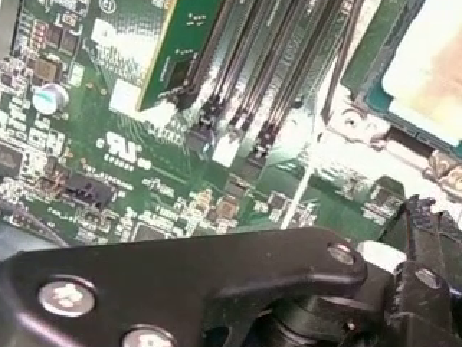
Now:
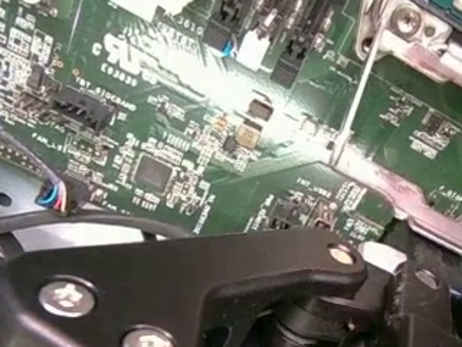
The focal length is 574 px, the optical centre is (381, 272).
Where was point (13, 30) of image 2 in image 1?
[32, 130]
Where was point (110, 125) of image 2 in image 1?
[112, 202]
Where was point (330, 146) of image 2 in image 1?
[295, 216]
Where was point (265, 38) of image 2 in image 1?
[235, 141]
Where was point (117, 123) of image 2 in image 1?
[118, 199]
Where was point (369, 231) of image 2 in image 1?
hidden
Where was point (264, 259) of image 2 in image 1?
on the gripper
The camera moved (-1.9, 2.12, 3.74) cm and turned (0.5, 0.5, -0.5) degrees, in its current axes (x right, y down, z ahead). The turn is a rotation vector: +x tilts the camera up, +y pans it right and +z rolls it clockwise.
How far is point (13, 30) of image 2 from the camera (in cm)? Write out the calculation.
Same point in image 1: (32, 130)
Lens distortion: too large to triangulate
Depth ≈ 17.0 cm
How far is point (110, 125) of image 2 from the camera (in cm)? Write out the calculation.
Same point in image 1: (112, 202)
Lens distortion: small
Corrected for the turn = (112, 202) rotated by (-0.5, -0.5, 0.5) degrees = (107, 204)
Parallax in y = 204 - 125 = 79 px
Pixels from centre = 204 - 272 = -68 px
Depth = (focal length · move down - pixels from centre · move ahead) / parallax = (574 · 2.12 - (-68) · 3.74) / 79 = (1216.88 - (-254.32)) / 79 = 1471.2 / 79 = 18.6 cm
